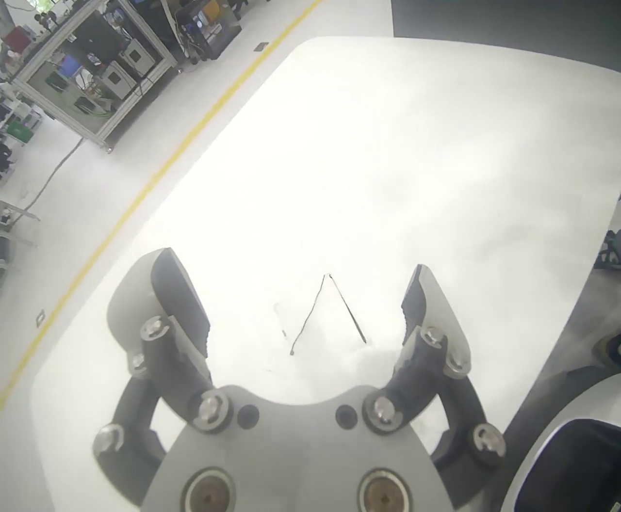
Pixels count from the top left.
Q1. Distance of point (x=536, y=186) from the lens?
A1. 232 millimetres.

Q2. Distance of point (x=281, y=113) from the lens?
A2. 436 millimetres.

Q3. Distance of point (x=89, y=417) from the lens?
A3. 347 millimetres.

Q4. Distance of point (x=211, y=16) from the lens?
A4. 2161 millimetres.

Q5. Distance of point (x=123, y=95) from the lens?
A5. 2289 millimetres.

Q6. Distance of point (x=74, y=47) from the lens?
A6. 2034 millimetres.

